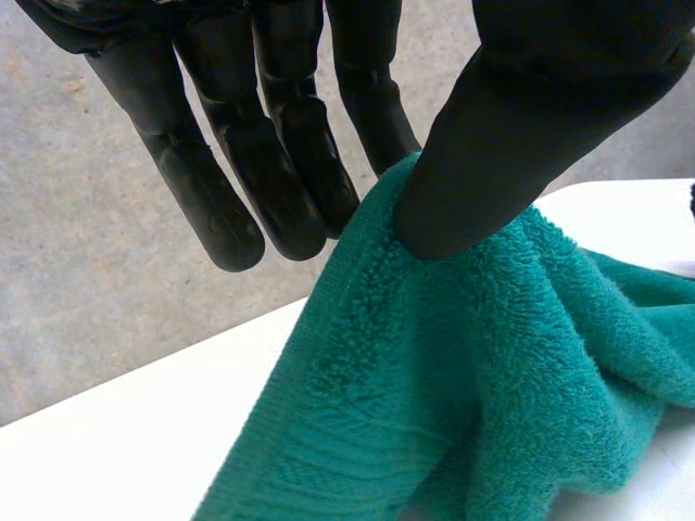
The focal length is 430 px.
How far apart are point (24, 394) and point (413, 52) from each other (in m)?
0.831

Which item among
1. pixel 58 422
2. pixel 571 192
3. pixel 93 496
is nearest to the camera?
pixel 93 496

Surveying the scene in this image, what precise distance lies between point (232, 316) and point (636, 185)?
0.796 meters

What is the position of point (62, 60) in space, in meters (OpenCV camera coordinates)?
(-0.382, -0.273, 0.564)

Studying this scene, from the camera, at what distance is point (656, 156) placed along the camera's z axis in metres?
1.080

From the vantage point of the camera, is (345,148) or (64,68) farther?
(345,148)

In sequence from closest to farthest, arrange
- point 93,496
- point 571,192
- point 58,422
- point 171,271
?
1. point 93,496
2. point 58,422
3. point 171,271
4. point 571,192

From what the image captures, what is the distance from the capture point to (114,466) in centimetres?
41.7

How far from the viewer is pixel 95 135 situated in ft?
1.942

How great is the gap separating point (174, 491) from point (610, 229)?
2.097 ft

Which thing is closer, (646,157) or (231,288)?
(231,288)

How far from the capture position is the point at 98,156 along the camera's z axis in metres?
0.597

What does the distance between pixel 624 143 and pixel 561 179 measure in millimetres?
223

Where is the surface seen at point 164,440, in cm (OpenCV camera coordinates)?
(-19.0, 18.2, 43.8)

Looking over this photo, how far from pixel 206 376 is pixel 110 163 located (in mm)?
333

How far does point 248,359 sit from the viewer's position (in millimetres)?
572

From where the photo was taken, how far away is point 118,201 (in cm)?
61.5

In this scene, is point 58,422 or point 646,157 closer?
point 58,422

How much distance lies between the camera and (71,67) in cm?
56.9

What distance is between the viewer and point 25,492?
419 mm

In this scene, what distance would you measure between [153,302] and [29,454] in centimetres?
24.0

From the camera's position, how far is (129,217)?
24.57 inches

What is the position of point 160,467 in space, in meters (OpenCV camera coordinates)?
(-0.176, 0.190, 0.395)
